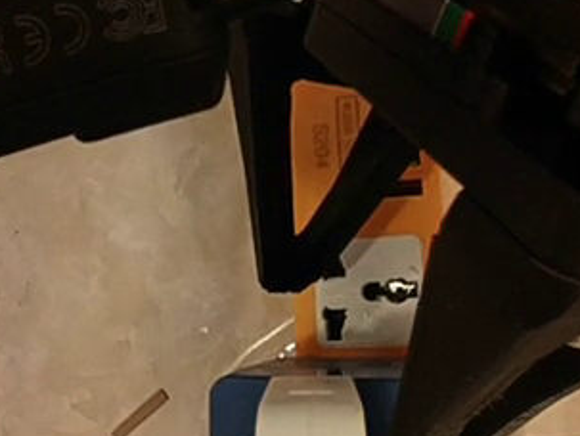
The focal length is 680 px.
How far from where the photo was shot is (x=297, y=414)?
9.4 centimetres

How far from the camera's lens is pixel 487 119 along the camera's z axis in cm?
8.1

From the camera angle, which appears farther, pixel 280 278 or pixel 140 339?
pixel 140 339

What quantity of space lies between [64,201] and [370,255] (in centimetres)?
15.3

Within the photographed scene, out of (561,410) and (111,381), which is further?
(111,381)

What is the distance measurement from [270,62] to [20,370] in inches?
7.58

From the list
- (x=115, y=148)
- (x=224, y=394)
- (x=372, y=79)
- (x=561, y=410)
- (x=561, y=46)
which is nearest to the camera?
(x=561, y=46)

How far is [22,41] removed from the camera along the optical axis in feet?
0.231

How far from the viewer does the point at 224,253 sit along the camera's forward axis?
25.6 cm

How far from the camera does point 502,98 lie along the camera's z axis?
3.17 inches

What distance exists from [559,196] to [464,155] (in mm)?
14

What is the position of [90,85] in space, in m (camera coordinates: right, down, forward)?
(-0.023, -0.016, 0.076)

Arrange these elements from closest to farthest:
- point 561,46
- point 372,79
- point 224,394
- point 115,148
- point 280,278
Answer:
point 561,46 < point 372,79 < point 224,394 < point 280,278 < point 115,148

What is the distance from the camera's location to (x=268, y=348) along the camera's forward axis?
245 mm

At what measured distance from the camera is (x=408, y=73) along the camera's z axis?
0.092 metres

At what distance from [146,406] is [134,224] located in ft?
0.238

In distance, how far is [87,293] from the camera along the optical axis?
26.8cm

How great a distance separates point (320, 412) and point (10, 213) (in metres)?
0.231

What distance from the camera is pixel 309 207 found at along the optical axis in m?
0.175

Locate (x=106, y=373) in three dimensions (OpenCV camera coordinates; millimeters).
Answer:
(-74, 63, 261)

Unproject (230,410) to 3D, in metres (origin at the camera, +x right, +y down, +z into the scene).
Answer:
(-0.014, 0.044, 0.151)

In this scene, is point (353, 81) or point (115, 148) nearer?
point (353, 81)

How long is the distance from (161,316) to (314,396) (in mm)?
168
